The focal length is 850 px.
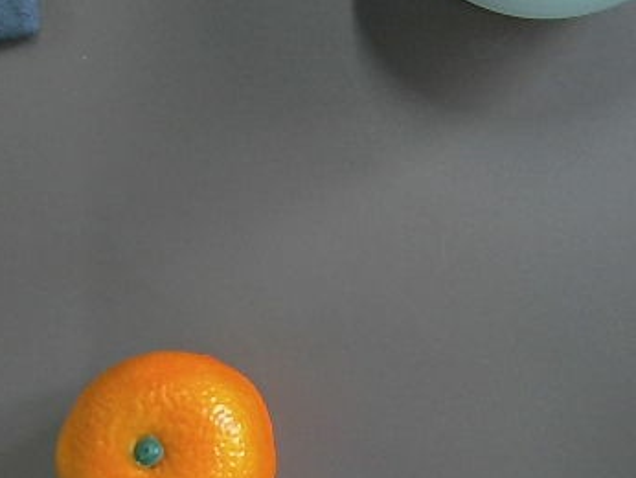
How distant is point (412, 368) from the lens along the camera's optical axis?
0.318 m

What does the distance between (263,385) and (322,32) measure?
5.71 inches

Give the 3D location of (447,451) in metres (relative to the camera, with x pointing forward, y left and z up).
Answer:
(0.311, -0.048, -0.079)

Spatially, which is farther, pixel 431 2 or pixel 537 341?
pixel 431 2

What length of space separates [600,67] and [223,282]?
17.1cm

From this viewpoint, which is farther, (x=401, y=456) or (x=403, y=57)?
(x=403, y=57)

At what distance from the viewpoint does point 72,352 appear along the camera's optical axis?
0.333 metres

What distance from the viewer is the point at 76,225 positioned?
0.345 m

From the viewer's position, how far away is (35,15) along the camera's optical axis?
362 mm

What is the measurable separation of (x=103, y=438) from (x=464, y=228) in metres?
0.153

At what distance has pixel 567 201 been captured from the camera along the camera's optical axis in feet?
1.070

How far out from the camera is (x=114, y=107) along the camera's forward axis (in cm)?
35.4

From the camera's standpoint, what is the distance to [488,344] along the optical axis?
0.318m

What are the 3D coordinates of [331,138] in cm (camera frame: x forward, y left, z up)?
(34.2, -0.6, 4.0)

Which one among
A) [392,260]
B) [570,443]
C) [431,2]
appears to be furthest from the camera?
[431,2]

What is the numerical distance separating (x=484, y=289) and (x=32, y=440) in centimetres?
18.3

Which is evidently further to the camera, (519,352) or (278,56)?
(278,56)

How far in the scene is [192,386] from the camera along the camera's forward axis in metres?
0.274

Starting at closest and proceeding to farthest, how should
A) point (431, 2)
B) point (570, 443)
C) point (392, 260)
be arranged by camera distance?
point (570, 443) → point (392, 260) → point (431, 2)

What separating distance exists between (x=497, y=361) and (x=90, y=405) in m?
0.147

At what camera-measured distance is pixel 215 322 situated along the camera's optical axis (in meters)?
0.330

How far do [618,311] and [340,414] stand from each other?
11.1cm

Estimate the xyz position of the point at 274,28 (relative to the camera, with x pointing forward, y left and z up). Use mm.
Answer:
(354, 18, 86)
